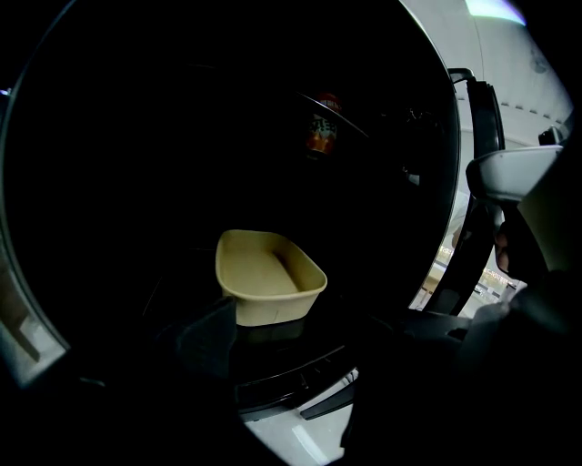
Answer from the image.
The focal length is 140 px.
Query: Depth of the spot at (x=327, y=130) from the viewer?
A: 35.1 cm B: 18.9 cm C: 65.2 cm D: 10.2 cm
Result: B: 18.9 cm
Query: Between the spot at (x=350, y=125) and the spot at (x=329, y=126), which is at greater depth?
A: the spot at (x=329, y=126) B: the spot at (x=350, y=125)
Result: A: the spot at (x=329, y=126)
Query: What's the camera depth reading for the spot at (x=328, y=123)?
A: 18.4 cm B: 4.9 cm C: 2.6 cm D: 9.6 cm
Result: A: 18.4 cm
Query: how far is it the spot at (x=328, y=123) to the spot at (x=329, y=126)
Report lengths in cm.
Result: 0.5 cm
Query: Quick check: how far is the spot at (x=350, y=125) from the spot at (x=327, y=130)?
A: 6.7 cm B: 10.6 cm
Result: B: 10.6 cm
